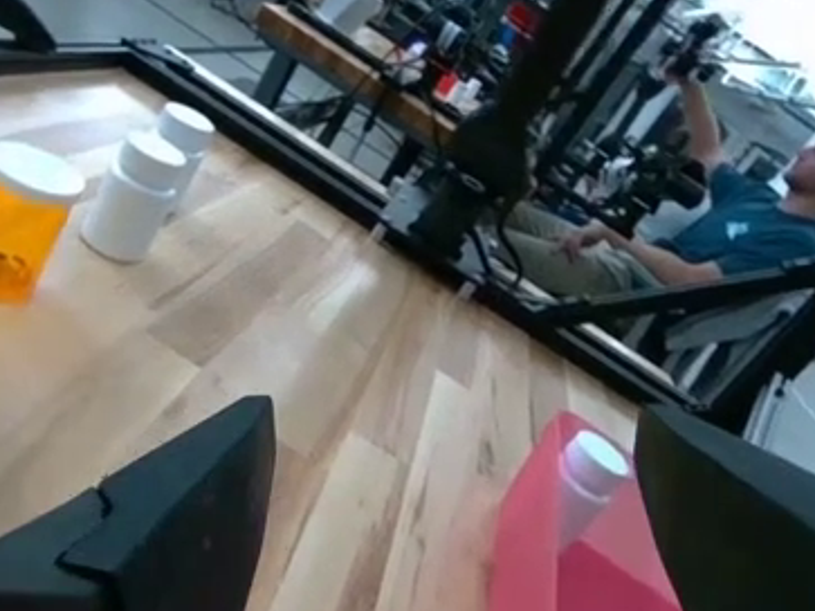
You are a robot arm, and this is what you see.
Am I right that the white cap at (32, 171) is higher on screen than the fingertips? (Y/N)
Y
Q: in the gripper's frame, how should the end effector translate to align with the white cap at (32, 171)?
Left by 18.1 cm, then up by 0.3 cm
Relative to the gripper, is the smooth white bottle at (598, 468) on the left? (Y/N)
N
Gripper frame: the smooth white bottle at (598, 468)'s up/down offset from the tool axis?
Down by 16.7 cm
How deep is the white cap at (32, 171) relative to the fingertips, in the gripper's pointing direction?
23.9 cm
